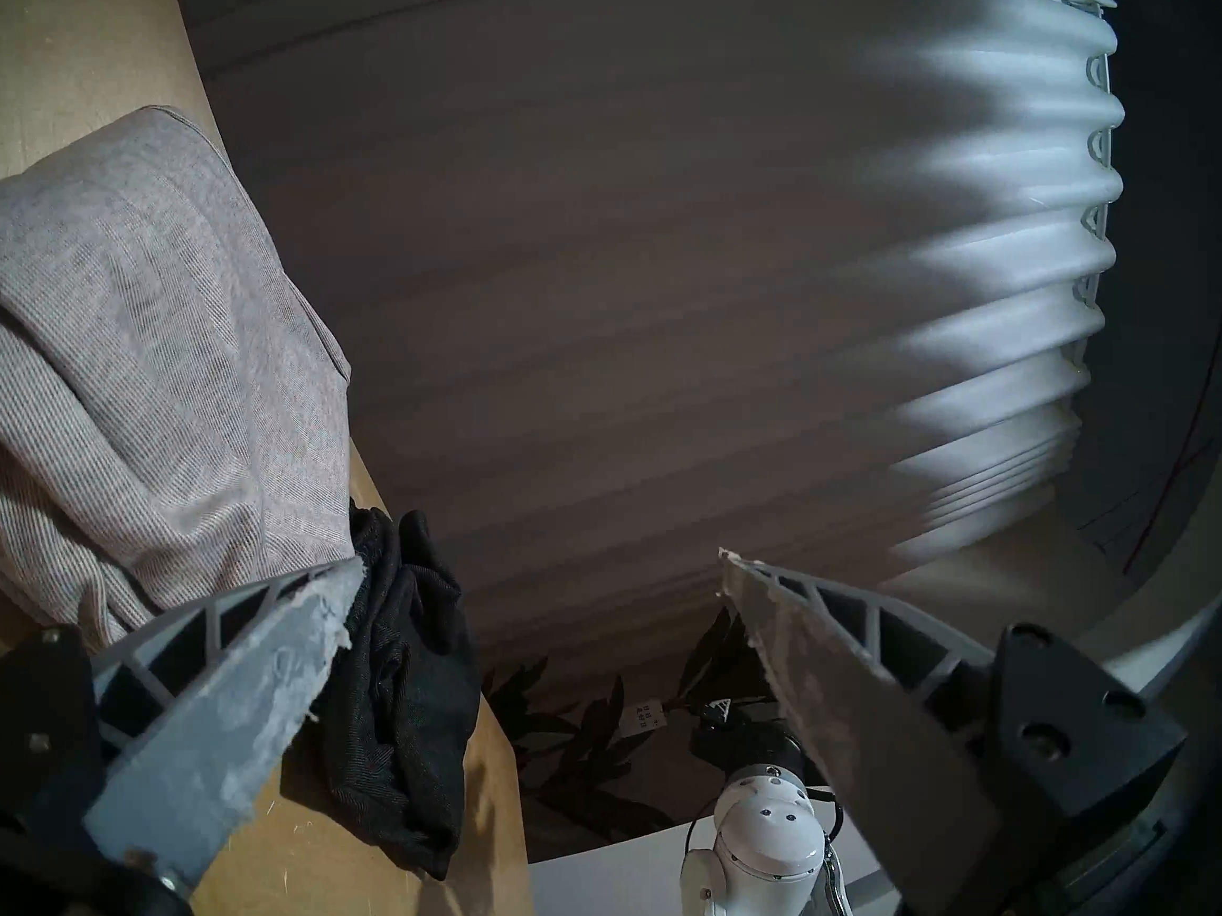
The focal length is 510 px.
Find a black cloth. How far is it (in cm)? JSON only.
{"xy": [401, 710], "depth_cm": 32.9}
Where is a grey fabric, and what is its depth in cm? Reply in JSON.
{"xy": [108, 357], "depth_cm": 12.2}
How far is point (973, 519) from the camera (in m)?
1.649
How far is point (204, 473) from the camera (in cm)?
16.3
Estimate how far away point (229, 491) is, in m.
0.168
